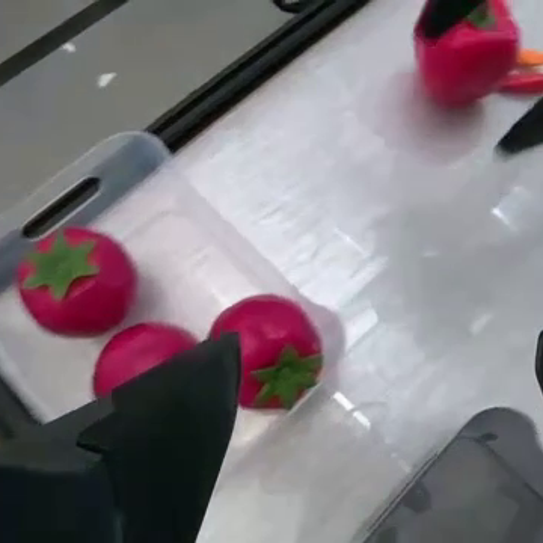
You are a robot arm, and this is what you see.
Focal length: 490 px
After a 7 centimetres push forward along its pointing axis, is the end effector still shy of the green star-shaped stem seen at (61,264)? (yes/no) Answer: yes
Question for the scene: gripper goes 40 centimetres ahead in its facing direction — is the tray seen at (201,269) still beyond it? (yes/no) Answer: no
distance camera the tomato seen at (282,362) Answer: approx. 26.4 centimetres
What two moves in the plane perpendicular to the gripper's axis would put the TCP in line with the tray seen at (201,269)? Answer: 11.5 centimetres left / 6.0 centimetres down
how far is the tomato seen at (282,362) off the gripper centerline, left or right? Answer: 4.4 centimetres left
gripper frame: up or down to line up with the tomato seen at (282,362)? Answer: down
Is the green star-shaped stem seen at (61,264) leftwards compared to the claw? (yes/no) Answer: yes
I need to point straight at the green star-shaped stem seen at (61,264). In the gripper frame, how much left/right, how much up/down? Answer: 17.5 centimetres left / 3.4 centimetres down
